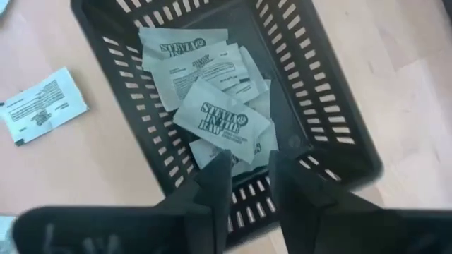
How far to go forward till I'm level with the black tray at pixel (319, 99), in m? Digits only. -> 0.044
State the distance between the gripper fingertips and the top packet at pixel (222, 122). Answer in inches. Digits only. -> 2.2
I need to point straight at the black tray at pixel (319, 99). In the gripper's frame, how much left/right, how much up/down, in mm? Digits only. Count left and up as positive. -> -48, 21
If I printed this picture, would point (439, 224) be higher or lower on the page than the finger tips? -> lower
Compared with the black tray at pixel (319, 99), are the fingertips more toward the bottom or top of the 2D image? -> bottom
